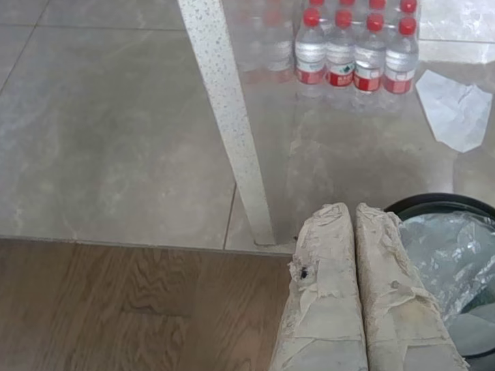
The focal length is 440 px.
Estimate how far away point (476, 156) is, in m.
0.953
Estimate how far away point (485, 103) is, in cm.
102.5
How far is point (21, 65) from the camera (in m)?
1.095
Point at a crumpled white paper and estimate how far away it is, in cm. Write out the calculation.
Pixel: (454, 110)
Opposite edges: (420, 103), (487, 124)
Size in pixels = √((487 - 420)² + (124 - 103)²) = 70 px
Physical size ≈ 15.8 cm
Depth = focal length · physical size / size in pixels = 440 · 15.8 / 70 = 99.3 cm
